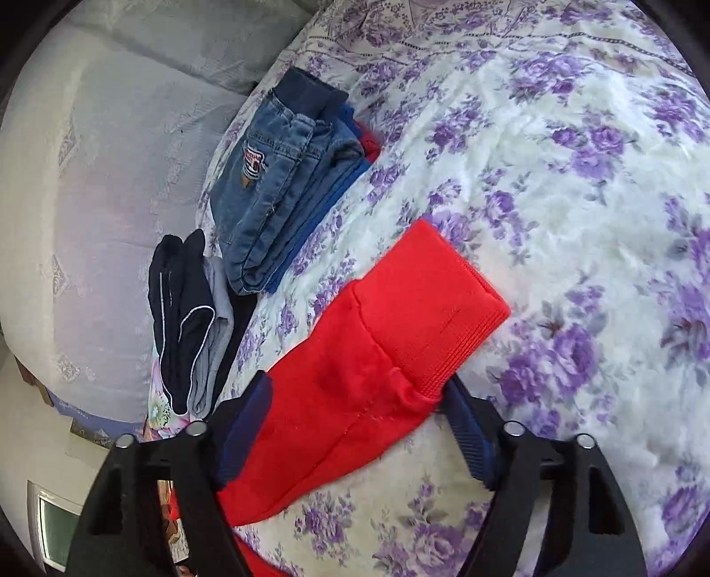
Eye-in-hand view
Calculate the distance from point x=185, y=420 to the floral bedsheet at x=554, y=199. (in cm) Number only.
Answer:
70.5
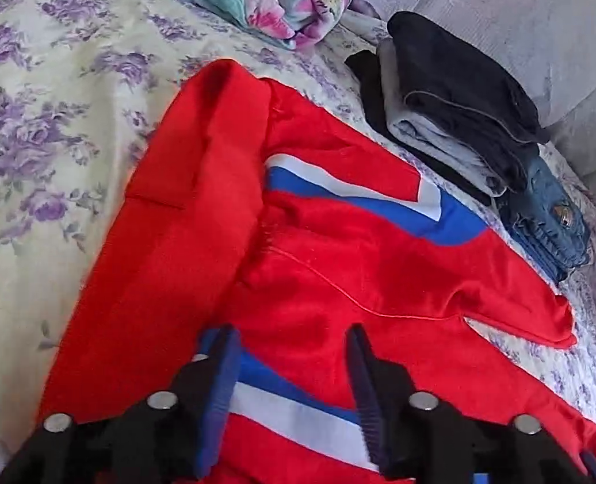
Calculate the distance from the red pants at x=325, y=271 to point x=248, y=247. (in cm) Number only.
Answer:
4.0
